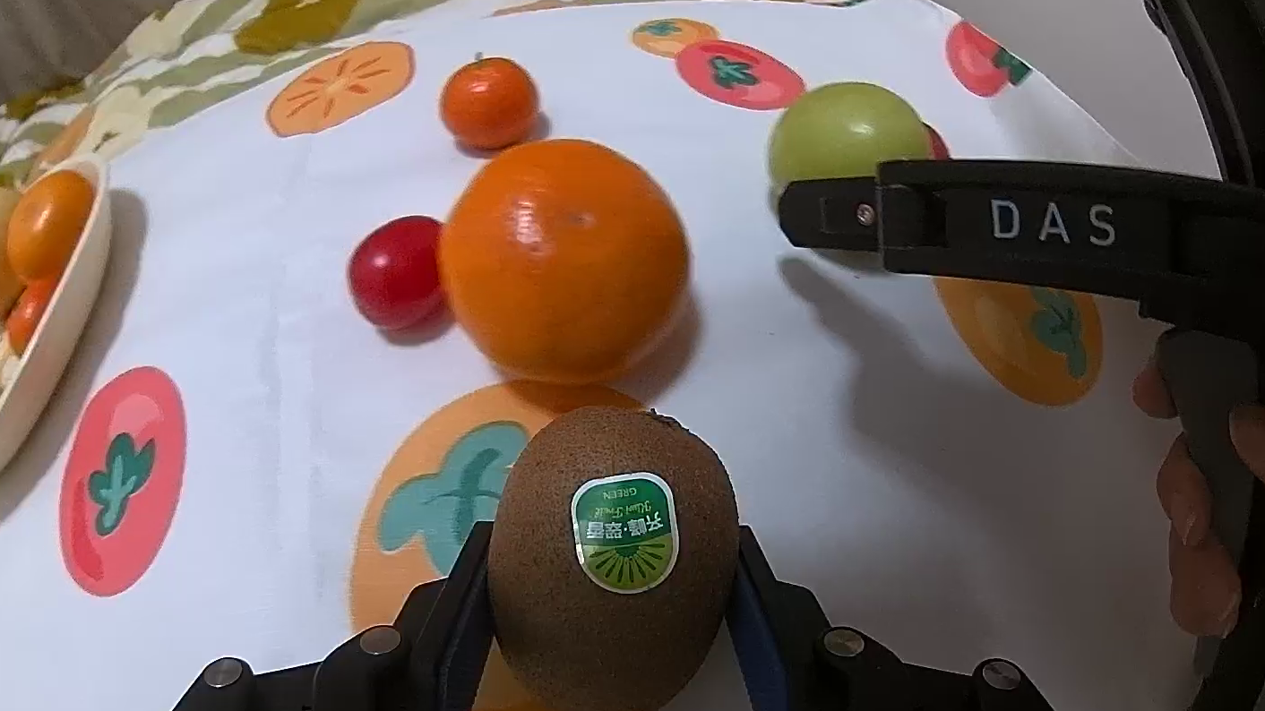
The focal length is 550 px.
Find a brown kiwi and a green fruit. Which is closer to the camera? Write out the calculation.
Brown kiwi: pixel (599, 655), depth ~ 8.3 cm
Green fruit: pixel (839, 129), depth ~ 13.7 cm
Compare the depths: 8.3 < 13.7
Closer to the camera: brown kiwi
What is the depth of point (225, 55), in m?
0.569
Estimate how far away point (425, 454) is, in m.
0.138
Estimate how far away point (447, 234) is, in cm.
12.0
